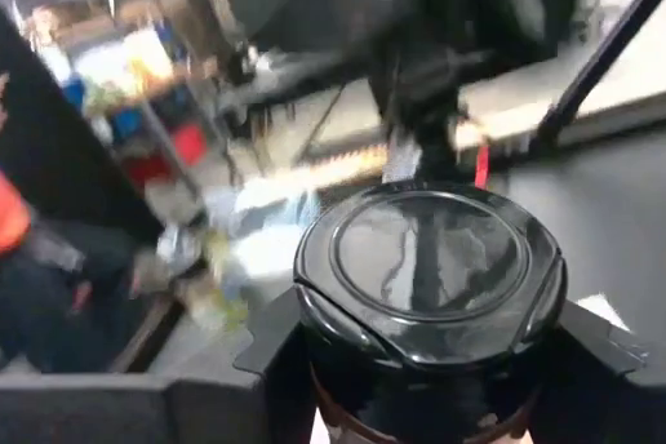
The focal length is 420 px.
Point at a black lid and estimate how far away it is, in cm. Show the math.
Position in the image: (427, 267)
Edges: (295, 267), (560, 281)
Size in pixels = sqrt((560 - 295)^2 + (281 - 267)^2) = 265 px
True size: about 4.5 cm
Distance from the camera = focal length * true size / size in pixels = 420 * 4.5 / 265 = 7.1 cm
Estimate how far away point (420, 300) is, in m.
0.068
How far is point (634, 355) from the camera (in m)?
0.062
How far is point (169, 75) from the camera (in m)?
2.877
